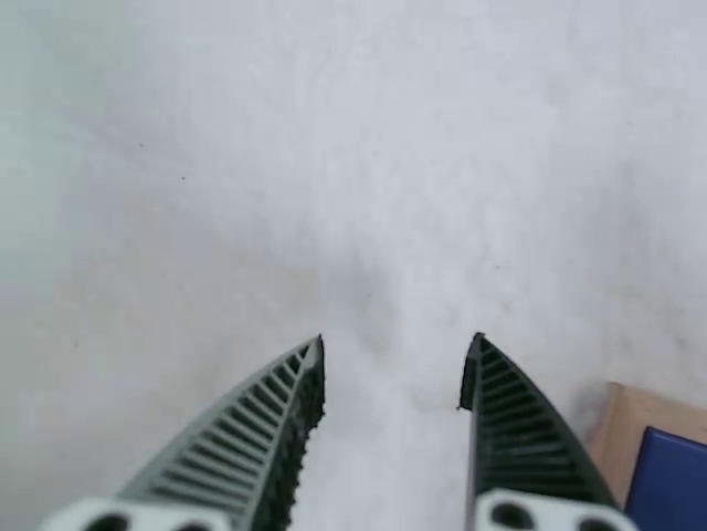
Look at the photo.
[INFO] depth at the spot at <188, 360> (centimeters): 14.6
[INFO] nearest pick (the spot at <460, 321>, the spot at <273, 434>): spot at <273, 434>
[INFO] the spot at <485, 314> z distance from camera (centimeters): 14.8
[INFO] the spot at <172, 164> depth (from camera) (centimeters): 15.0
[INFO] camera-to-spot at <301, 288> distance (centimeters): 14.8
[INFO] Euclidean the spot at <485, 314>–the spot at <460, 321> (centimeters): 0.8
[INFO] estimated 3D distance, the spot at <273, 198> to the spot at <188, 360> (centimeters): 5.3
